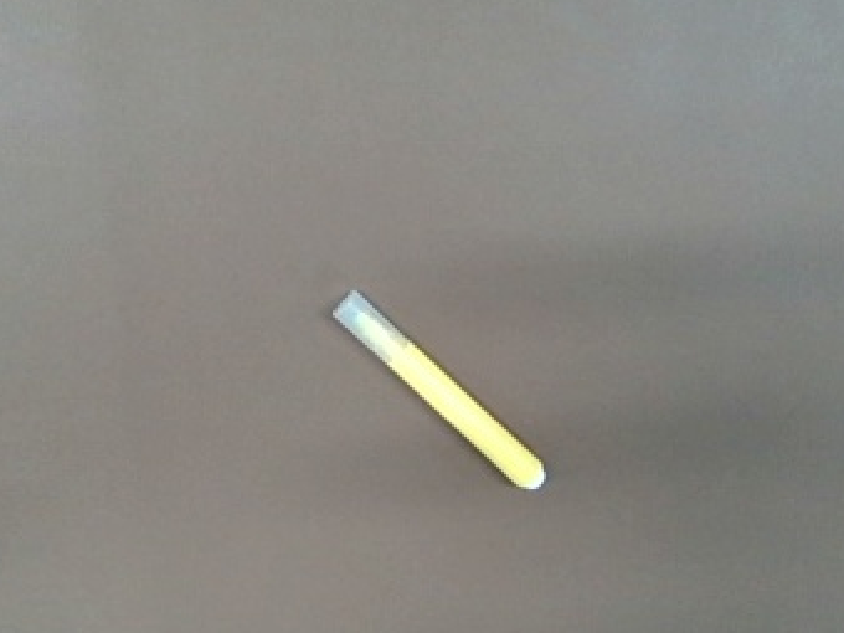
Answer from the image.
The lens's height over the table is 43.8 cm.
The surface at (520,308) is 0.0 cm above the table.
